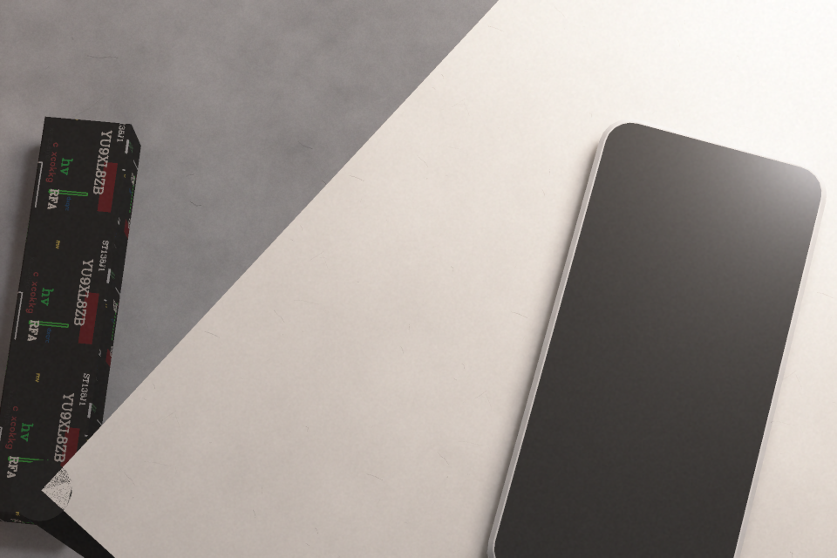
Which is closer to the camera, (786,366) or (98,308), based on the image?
(786,366)

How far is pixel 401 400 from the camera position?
23.77 inches

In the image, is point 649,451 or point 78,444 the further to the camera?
point 78,444

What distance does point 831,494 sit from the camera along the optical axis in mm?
595

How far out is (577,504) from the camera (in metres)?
0.587

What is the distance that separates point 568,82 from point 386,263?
0.087m

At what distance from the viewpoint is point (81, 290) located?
949 mm

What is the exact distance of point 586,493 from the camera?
588mm

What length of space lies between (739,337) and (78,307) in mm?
439

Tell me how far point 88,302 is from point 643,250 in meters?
0.414

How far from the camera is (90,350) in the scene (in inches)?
37.04

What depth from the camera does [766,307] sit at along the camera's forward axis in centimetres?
60.3

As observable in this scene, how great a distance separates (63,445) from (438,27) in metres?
0.299

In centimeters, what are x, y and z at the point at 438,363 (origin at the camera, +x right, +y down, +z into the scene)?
(0.7, 2.7, 60.7)

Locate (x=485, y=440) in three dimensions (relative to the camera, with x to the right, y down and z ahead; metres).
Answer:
(0.021, 0.051, 0.600)

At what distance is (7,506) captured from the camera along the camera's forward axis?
92.1 cm
